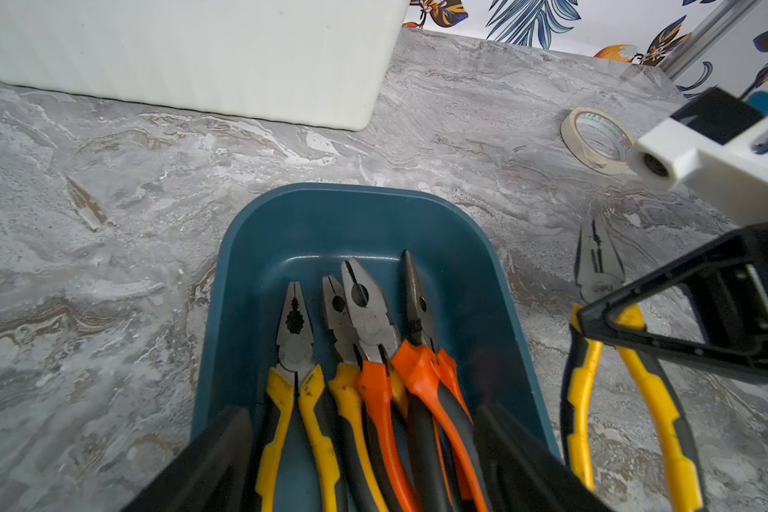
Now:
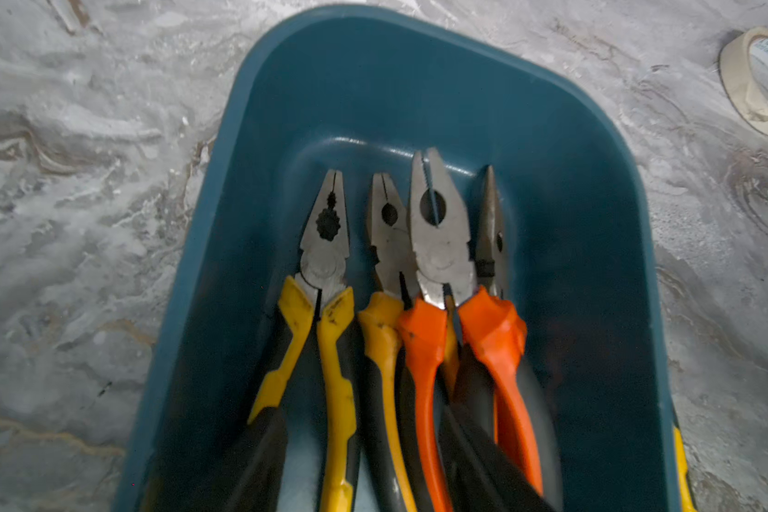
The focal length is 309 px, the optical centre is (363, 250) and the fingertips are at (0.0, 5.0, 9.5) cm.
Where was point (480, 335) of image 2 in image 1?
[407, 374]
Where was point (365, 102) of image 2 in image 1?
[308, 231]
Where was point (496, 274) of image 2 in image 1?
[423, 328]
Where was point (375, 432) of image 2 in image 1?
[354, 473]
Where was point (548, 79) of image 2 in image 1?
[418, 197]
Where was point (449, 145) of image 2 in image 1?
[377, 243]
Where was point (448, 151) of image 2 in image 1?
[377, 247]
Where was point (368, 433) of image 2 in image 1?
[350, 476]
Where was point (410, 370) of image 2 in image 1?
[370, 416]
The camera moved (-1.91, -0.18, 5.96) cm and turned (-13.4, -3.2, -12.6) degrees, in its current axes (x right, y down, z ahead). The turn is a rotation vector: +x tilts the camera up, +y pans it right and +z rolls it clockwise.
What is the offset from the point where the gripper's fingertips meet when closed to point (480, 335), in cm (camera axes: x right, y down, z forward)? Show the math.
In image 1: (407, 374)
Lens distortion: small
Without the rotation = (407, 374) rotated by (13.4, 3.2, 12.6) degrees = (402, 305)
Parallax in x = 402 - 480 = -78 px
Pixels from centre = 402 - 363 = 39 px
Depth = (focal length * move right - pixels from centre * move ahead) / parallax = (309 * (-1.91) - 39 * 5.96) / (-78) = (-590.19 - 232.44) / (-78) = -822.63 / (-78) = 10.5 cm
Right of the camera: about 4.0 cm
Down from the camera: about 2.7 cm
Offset = (right, down, depth) - fingertips = (4.0, 2.7, 10.5) - (0.0, 5.0, 9.5) = (4.0, -2.3, 1.0) cm
Is that point where the fingertips would close? no
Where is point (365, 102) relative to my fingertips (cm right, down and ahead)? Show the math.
In image 1: (308, 231)
Lens distortion: small, but non-square pixels can throw off triangulation
Depth by eye: about 15.0 cm
Right of the camera: about 0.1 cm
Down from the camera: about -6.7 cm
Offset = (right, down, depth) - fingertips = (0.1, -6.7, 15.0) - (0.0, 5.0, 9.5) = (0.1, -11.7, 5.5) cm
Is that point where the fingertips would close? no
